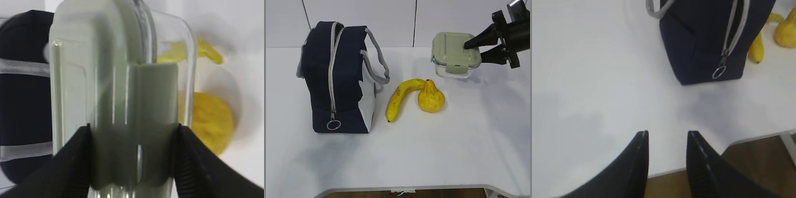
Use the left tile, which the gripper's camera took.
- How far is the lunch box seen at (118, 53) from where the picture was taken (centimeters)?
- 9 centimeters
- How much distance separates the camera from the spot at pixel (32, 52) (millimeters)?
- 332 millimeters
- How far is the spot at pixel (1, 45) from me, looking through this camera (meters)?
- 0.31 meters
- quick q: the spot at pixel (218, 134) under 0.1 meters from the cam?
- No
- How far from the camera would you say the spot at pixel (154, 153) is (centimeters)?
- 10 centimeters
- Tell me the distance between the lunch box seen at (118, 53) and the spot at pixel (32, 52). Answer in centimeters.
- 28 centimeters
